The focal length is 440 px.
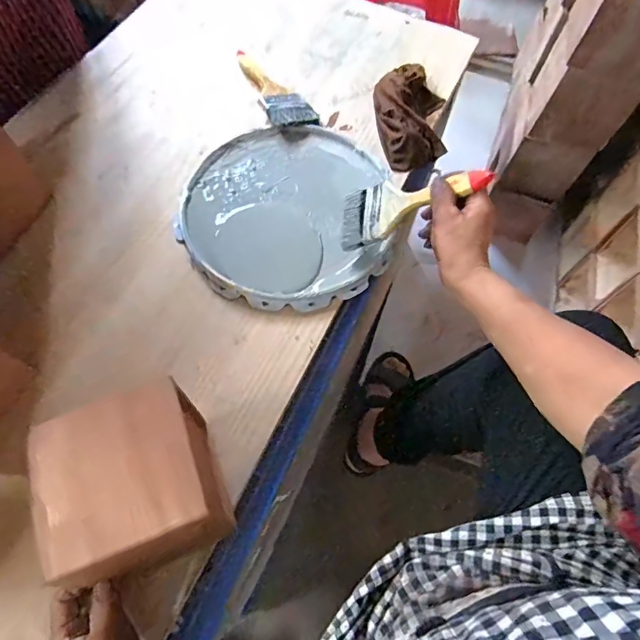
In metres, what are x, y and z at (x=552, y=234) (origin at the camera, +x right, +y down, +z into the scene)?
(0.488, -0.178, 0.927)

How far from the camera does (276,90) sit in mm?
692

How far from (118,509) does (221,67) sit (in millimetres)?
673

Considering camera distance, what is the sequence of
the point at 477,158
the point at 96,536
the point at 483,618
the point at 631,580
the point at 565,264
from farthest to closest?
1. the point at 477,158
2. the point at 565,264
3. the point at 631,580
4. the point at 96,536
5. the point at 483,618

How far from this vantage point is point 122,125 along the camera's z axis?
2.191 feet

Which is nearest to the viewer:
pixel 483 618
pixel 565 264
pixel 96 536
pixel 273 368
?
pixel 483 618

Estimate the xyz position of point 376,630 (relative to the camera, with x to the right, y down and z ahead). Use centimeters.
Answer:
(5.2, 28.8, 40.6)

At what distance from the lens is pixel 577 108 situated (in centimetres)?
70.7

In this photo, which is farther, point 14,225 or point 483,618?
point 14,225

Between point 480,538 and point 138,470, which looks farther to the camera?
point 480,538

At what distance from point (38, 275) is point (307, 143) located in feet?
1.330

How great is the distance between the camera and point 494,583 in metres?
0.383

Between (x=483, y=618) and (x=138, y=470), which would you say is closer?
(x=483, y=618)

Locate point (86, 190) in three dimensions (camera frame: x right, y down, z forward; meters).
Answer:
(-0.321, -0.178, 0.618)

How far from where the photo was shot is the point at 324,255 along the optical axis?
594mm

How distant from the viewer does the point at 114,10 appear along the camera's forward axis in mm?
1294

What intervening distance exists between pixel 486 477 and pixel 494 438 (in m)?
0.061

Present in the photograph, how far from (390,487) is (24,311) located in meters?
0.581

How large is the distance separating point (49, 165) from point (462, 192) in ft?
1.821

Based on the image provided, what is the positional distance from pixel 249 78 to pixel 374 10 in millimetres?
284

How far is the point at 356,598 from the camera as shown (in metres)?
0.411

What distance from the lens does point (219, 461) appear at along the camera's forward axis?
483mm

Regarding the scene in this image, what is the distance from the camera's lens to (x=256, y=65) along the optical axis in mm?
733
